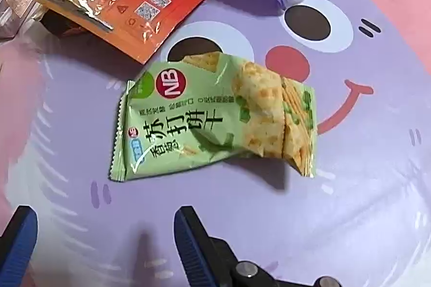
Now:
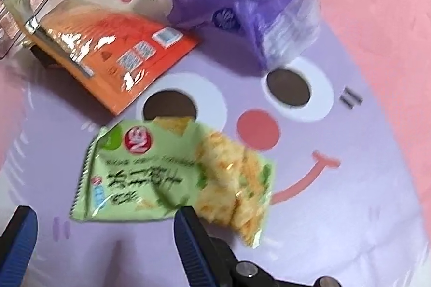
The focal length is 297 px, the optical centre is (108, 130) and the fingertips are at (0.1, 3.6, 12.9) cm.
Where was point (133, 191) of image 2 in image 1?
[172, 140]
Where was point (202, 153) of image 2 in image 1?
[240, 84]
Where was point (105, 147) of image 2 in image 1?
[137, 96]
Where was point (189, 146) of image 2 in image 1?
[225, 80]
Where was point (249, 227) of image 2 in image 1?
[301, 156]
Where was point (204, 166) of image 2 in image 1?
[244, 97]
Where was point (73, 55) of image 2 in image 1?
[88, 12]
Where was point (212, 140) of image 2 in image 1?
[247, 70]
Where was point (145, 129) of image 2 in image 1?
[175, 71]
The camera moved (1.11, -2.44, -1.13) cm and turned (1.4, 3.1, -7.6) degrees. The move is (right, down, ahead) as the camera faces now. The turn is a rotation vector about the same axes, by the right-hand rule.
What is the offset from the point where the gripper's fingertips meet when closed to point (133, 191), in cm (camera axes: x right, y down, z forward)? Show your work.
Same point in image 1: (172, 140)
Lens distortion: small
Without the rotation = (172, 140) rotated by (-1.4, -3.1, 7.6) degrees = (153, 154)
Shift in y = 154 - 191 = -37 px
Pixels from centre = 154 - 130 = 24 px
Depth = (focal length * move down - pixels from centre * move ahead) / shift = (297 * (-2.44) - 24 * (-1.13)) / (-37) = (-724.68 - (-27.12)) / (-37) = -697.56 / (-37) = 18.9 cm
Right of the camera = (x - centre x) * depth / focal length = (133 - 108) * 18.9 / 297 = 1.6 cm
Down from the camera = (y - centre y) * depth / focal length = (191 - 130) * 18.9 / 297 = 3.9 cm
From the fingertips = (right, down, depth) - fingertips = (1.6, 3.9, 18.9) - (0.1, 3.6, 12.9) = (1.5, 0.3, 6.0) cm
Between the fingers? no
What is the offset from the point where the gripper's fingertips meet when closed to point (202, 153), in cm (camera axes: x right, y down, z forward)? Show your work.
Same point in image 1: (240, 84)
Lens distortion: too large to triangulate
Depth by eye ~ 16.0 cm
Right of the camera ~ 5.3 cm
Down from the camera ~ 1.3 cm
From the fingertips = (right, down, depth) - fingertips = (5.3, 1.3, 16.0) - (0.1, 3.6, 12.9) = (5.2, -2.3, 3.1) cm
Between the fingers? no
